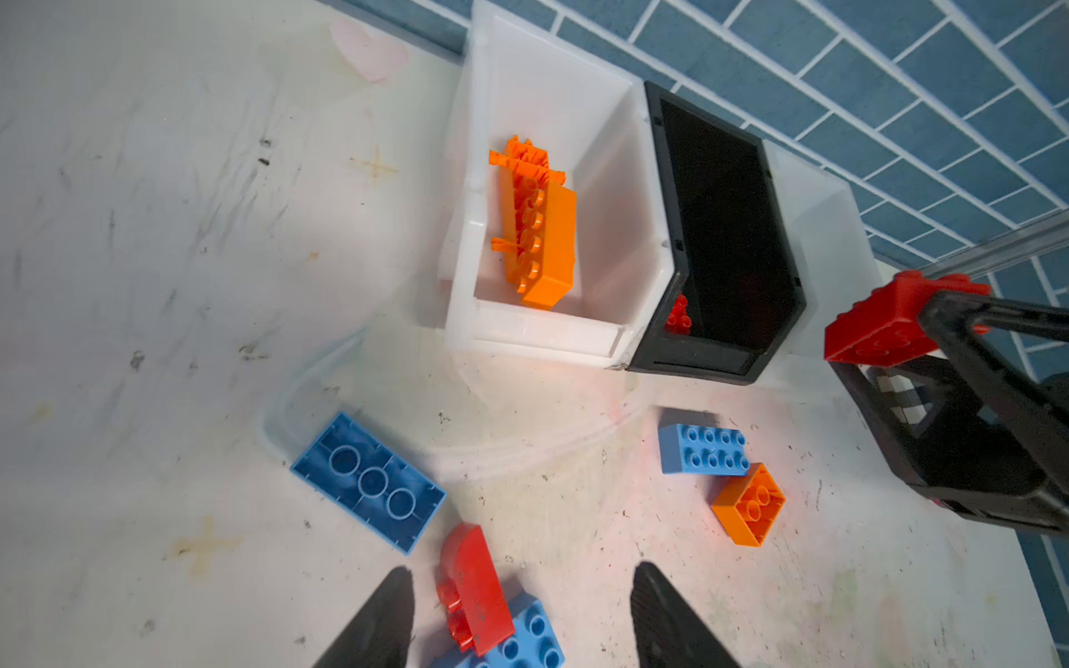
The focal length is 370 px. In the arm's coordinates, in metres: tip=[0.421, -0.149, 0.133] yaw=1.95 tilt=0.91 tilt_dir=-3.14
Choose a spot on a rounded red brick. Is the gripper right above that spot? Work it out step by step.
Rounded red brick: pixel (471, 583)
Going straight down, the gripper lands at: (426, 538)
Gap right in the picture ≈ 0.016 m
Gap up in the picture ≈ -0.016 m
Picture right, in the arm's axes = (cos(yaw), sin(yaw)) = (cos(1.95), sin(1.95)) = (-0.370, 0.929)
Picture up, in the arm's axes = (-sin(yaw), cos(yaw)) = (-0.929, -0.370)
Move = gap right · picture right + gap up · picture up = 0.016 · (-0.370, 0.929) + (-0.016) · (-0.929, -0.370) = (0.009, 0.021) m
New position = tip + move = (0.421, -0.149) + (0.009, 0.021) = (0.430, -0.128) m
Distance to move = √(0.009² + 0.021²) = 0.023 m
Lined up (within 0.02 m)? 0.023 ≥ 0.02, so no
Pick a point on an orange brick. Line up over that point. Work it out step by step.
Orange brick: pixel (750, 506)
Going straight down, the gripper lands at: (426, 538)
Gap right in the picture ≈ 0.226 m
Gap up in the picture ≈ 0.013 m
Picture right, in the arm's axes = (cos(yaw), sin(yaw)) = (cos(1.95), sin(1.95)) = (-0.370, 0.929)
Picture up, in the arm's axes = (-sin(yaw), cos(yaw)) = (-0.929, -0.370)
Move = gap right · picture right + gap up · picture up = 0.226 · (-0.370, 0.929) + 0.013 · (-0.929, -0.370) = (-0.096, 0.205) m
New position = tip + move = (0.421, -0.149) + (-0.096, 0.205) = (0.325, 0.056) m
Distance to move = √((-0.096)² + 0.205²) = 0.226 m
Lined up before the move (within 0.02 m)? 0.226 ≥ 0.02, so no
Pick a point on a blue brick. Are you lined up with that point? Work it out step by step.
Blue brick: pixel (702, 449)
Going straight down, the gripper lands at: (426, 538)
Gap right in the picture ≈ 0.185 m
Gap up in the picture ≈ 0.049 m
Picture right, in the arm's axes = (cos(yaw), sin(yaw)) = (cos(1.95), sin(1.95)) = (-0.370, 0.929)
Picture up, in the arm's axes = (-sin(yaw), cos(yaw)) = (-0.929, -0.370)
Move = gap right · picture right + gap up · picture up = 0.185 · (-0.370, 0.929) + 0.049 · (-0.929, -0.370) = (-0.114, 0.154) m
New position = tip + move = (0.421, -0.149) + (-0.114, 0.154) = (0.307, 0.005) m
Distance to move = √((-0.114)² + 0.154²) = 0.192 m
Lined up (within 0.02 m)? 0.192 ≥ 0.02, so no
